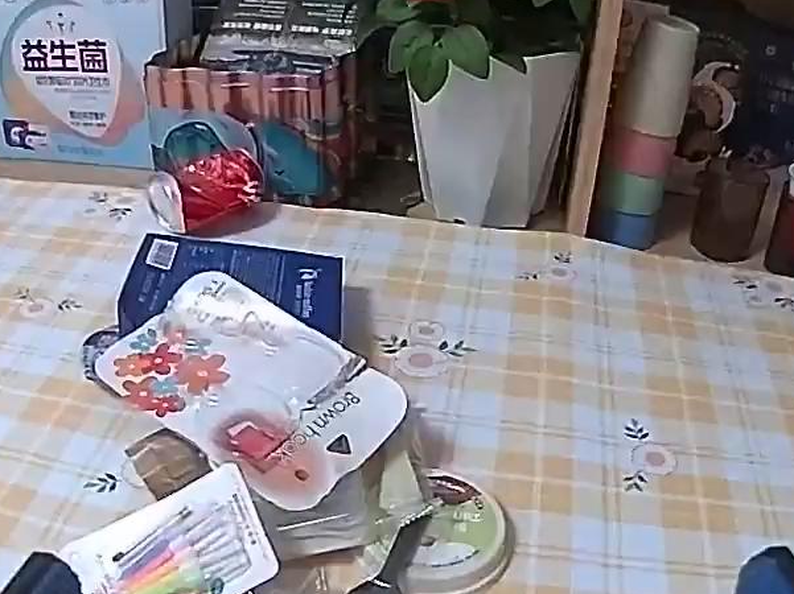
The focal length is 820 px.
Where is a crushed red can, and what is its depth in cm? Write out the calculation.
Position in the image: (223, 182)
Edges: (155, 212), (261, 170)
Apparent size = sqrt((261 - 155)^2 + (212 - 170)^2) = 114 px
Physical size: about 10.4 cm
Distance = focal length * physical size / apparent size = 820 * 10.4 / 114 = 74.8 cm
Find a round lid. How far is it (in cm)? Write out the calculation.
Position in the image: (465, 547)
Edges: (423, 534), (511, 554)
Apparent size = sqrt((511 - 423)^2 + (554 - 534)^2) = 90 px
Physical size: about 4.8 cm
Distance = focal length * physical size / apparent size = 820 * 4.8 / 90 = 43.7 cm
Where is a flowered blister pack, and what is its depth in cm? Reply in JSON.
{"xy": [275, 403], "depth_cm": 44.1}
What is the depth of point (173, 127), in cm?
77.2
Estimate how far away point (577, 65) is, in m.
0.71
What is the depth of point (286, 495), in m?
0.40
